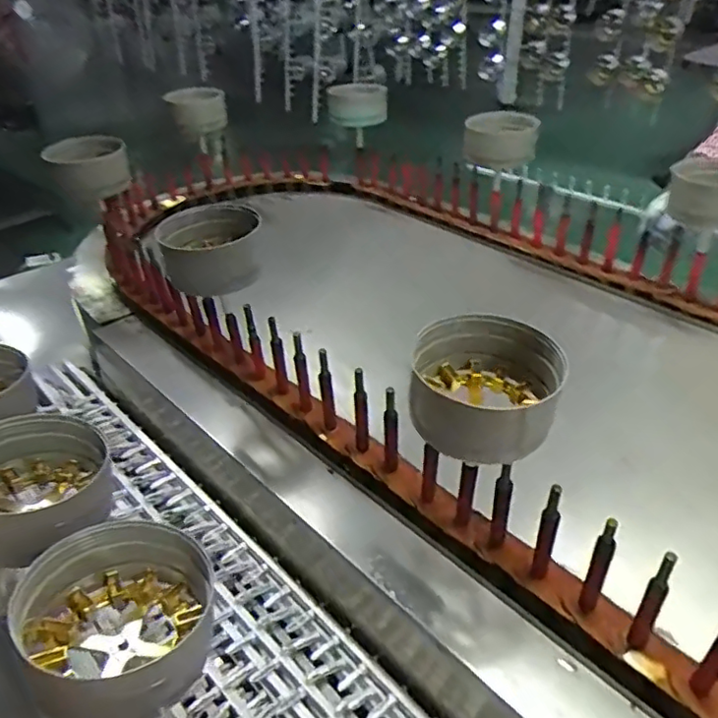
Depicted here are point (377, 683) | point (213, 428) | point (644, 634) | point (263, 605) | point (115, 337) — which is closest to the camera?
point (644, 634)

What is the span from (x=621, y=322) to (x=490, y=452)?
0.72 meters

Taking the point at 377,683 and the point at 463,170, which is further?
the point at 463,170

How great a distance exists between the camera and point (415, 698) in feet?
2.16

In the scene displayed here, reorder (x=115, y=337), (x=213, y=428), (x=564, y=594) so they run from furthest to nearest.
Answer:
(x=115, y=337), (x=213, y=428), (x=564, y=594)

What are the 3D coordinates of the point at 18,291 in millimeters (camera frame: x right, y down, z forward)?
(-835, -165, 1473)

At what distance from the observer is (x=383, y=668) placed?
2.241ft

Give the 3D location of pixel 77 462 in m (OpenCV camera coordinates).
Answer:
(-0.297, 0.109, 0.633)

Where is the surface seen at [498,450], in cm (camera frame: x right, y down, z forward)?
(12.5, 8.3, 54.0)

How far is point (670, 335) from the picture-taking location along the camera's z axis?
3.552 ft

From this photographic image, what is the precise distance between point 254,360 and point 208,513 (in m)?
0.23

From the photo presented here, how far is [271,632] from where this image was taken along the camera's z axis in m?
0.74

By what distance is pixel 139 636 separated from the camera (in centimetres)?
48.0

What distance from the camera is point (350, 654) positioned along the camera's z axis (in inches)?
27.41

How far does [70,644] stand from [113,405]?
0.65m

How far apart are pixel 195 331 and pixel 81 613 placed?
58.0 cm

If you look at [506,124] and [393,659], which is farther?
[506,124]

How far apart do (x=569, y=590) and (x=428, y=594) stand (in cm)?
14.6

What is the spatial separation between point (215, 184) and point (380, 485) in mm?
1135

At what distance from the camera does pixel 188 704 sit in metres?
0.68

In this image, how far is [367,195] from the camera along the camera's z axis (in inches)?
60.52

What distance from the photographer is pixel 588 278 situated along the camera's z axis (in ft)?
3.77

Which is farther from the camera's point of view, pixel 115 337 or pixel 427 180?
pixel 427 180
